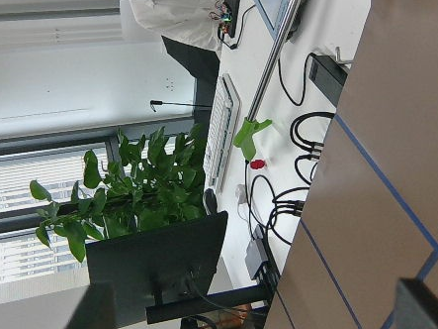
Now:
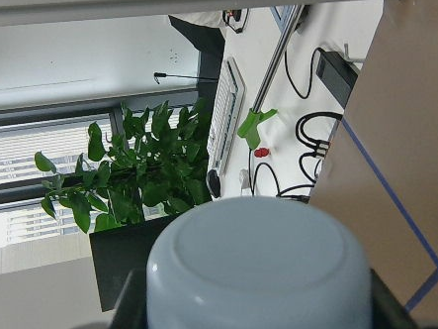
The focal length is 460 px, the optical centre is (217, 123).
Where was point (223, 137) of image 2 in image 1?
[219, 153]
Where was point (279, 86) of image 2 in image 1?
[273, 97]
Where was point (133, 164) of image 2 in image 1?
[130, 190]
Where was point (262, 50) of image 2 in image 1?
[257, 62]
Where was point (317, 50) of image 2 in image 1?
[310, 55]
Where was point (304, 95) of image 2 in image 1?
[298, 102]
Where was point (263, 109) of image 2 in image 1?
[258, 118]
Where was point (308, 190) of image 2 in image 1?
[305, 193]
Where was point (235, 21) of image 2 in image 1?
[230, 37]
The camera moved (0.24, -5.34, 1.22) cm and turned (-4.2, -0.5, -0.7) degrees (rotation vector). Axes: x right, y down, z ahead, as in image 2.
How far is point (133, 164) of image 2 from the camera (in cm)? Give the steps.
Match in image 1: (130, 190)
Lens distortion: small
Corrected for the turn = (130, 190) rotated by (4.2, 0.5, 0.7) degrees = (134, 155)
Parallax in y = 155 − 164 = -9 px, too small to triangulate
Depth ≈ 308.7 cm
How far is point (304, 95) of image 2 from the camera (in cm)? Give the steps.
Match in image 1: (298, 102)
Lens distortion: small
Corrected for the turn = (298, 102) rotated by (4.2, 0.5, 0.7) degrees = (303, 69)
Parallax in y = 69 − 95 = -26 px
Pixels from centre = 69 − 123 = -54 px
Depth = (focal length × move down − pixels from centre × move ahead) ÷ parallax = (460 × (-5.34) − (-54) × 1.22) ÷ (-26) = (-2456.4 − (-65.88)) ÷ (-26) = -2390.52 ÷ (-26) = 91.9 cm
